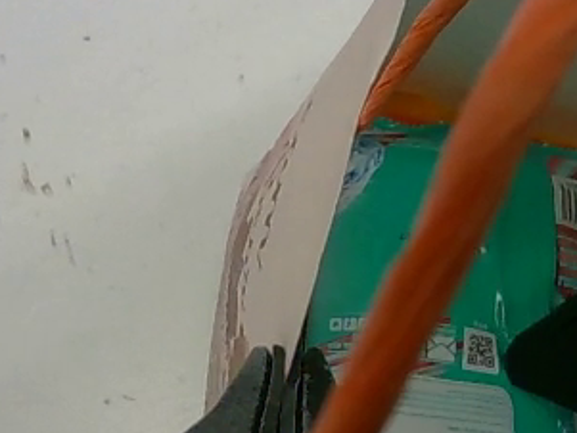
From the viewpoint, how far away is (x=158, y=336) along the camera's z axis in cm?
42.4

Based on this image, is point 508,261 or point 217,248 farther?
point 217,248

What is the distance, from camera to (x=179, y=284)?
0.430 metres

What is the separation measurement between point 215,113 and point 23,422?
8.25 inches

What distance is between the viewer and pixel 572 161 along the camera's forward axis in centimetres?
25.2

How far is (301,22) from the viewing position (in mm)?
464

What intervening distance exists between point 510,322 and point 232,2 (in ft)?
1.050

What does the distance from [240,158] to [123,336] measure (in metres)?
0.123

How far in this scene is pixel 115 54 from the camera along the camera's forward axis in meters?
0.474

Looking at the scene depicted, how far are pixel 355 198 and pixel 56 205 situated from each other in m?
0.277

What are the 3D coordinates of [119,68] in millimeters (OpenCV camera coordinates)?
(-103, -90, 472)

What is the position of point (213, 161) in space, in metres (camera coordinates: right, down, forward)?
(-0.044, -0.031, 0.448)

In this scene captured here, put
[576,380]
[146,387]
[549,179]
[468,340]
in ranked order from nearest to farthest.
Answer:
[576,380] → [468,340] → [549,179] → [146,387]

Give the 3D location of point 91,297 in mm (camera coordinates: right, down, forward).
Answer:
(-114, 48, 435)

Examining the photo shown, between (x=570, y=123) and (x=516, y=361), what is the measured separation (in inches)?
3.84

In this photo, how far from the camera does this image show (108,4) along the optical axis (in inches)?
19.06

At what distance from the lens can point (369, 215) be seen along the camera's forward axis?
22.2cm

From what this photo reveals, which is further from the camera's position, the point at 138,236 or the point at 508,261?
the point at 138,236

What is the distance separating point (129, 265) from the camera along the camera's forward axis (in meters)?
0.437

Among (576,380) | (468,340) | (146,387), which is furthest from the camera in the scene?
(146,387)

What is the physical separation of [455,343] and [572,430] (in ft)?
0.130

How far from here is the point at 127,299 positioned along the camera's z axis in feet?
1.416

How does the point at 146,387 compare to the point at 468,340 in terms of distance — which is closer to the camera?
the point at 468,340
